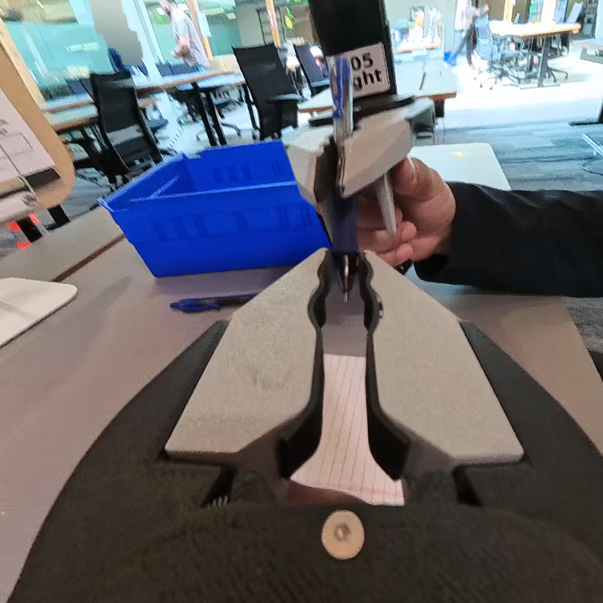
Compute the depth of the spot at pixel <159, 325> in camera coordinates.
381 millimetres.
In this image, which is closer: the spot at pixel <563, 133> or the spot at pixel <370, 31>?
The spot at pixel <370, 31>.
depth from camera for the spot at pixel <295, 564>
49 millimetres.
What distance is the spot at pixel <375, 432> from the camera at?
74 millimetres.
